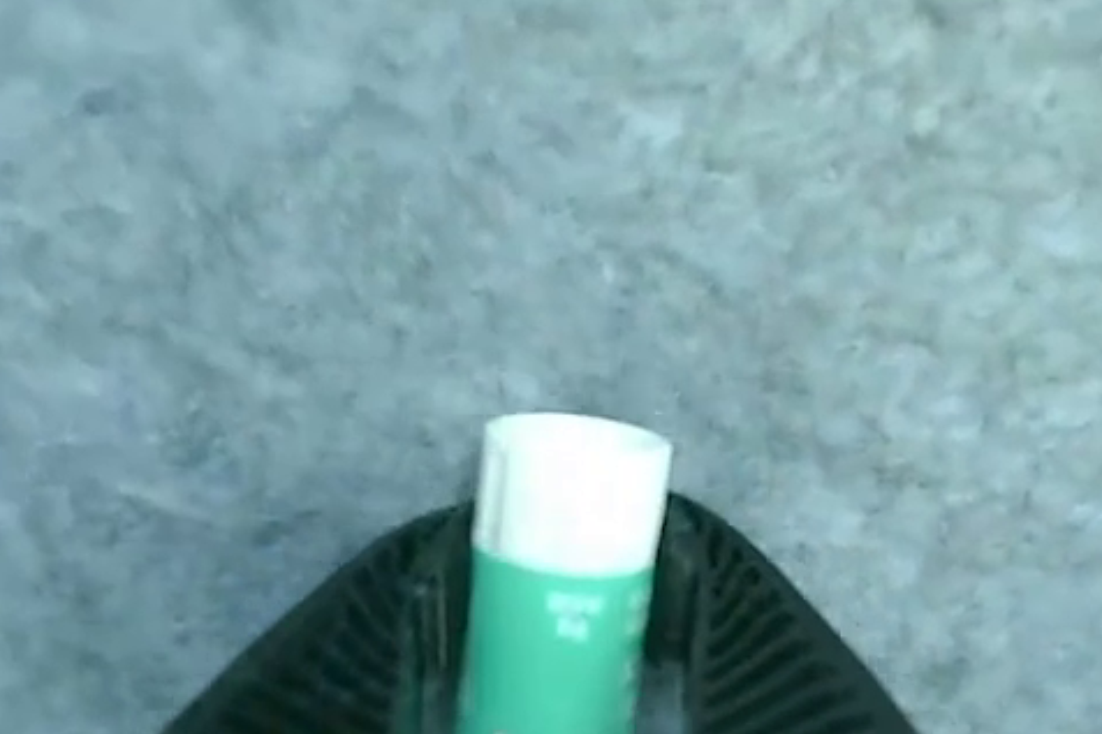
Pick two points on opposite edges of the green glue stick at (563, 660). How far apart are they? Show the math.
Actual size ≈ 1.9 cm
Edges: (467, 651), (640, 668)
Apparent size = √((640 - 467)² + (668 - 651)²) = 174 px
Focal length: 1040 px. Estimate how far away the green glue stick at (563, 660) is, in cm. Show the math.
Depth = focal length × actual size / apparent size = 1040 × 1.9 / 174 = 11.4 cm
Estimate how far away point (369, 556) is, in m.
0.111
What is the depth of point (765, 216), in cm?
12.2
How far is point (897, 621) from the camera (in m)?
0.127
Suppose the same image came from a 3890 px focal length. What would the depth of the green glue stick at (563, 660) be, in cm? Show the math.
Depth = focal length × actual size / apparent size = 3890 × 1.9 / 174 = 42.5 cm
